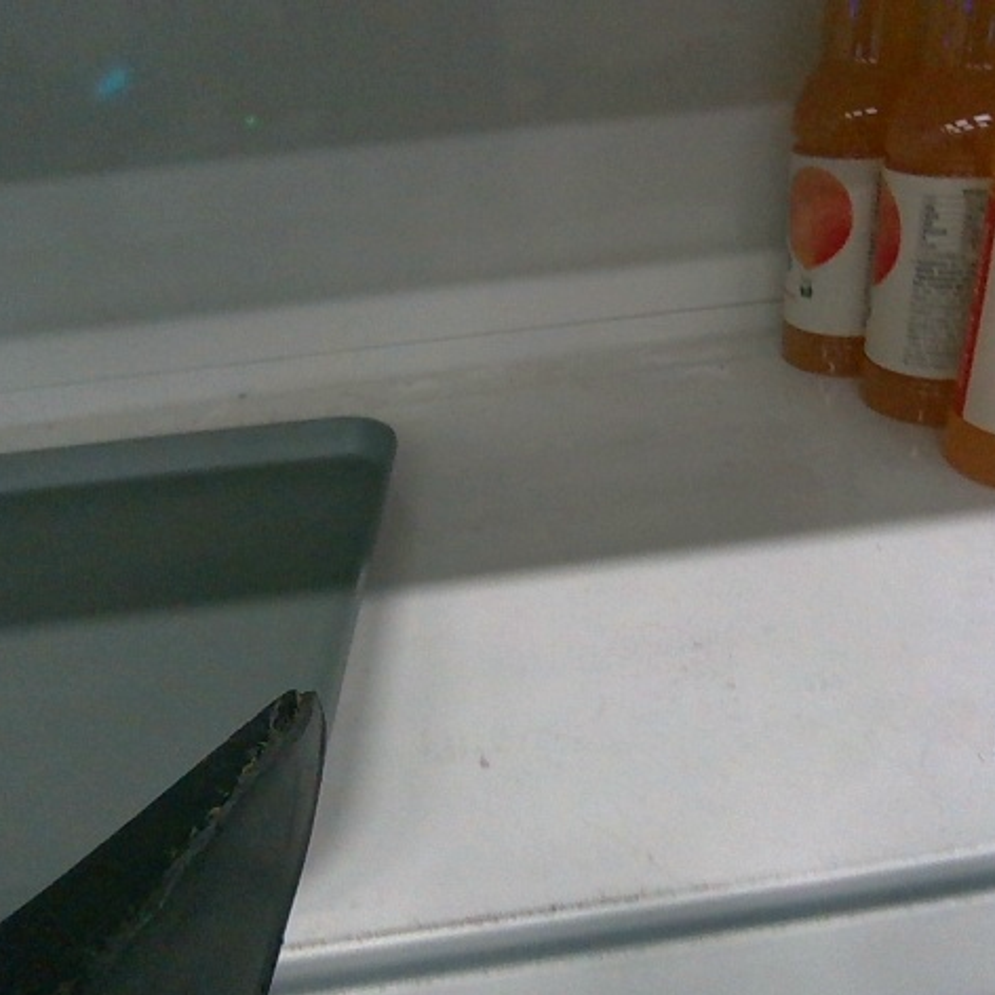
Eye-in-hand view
Q1. fingertips—the shelf board @ <694, 635> distance (inches)?
A1. About 6.9 inches straight-line.

